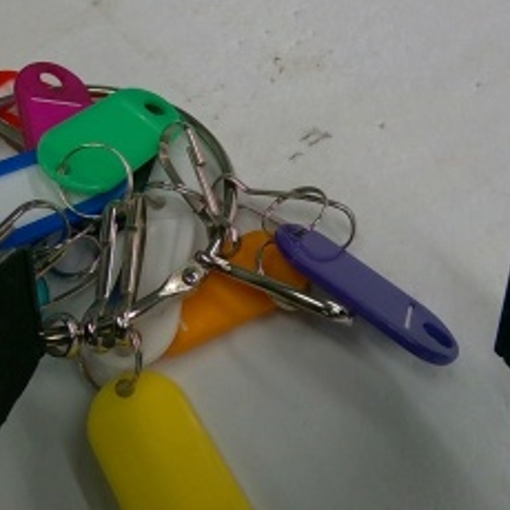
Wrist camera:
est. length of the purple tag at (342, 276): 0.047 m
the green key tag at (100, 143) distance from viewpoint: 0.122 m
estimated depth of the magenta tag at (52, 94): 0.134 m
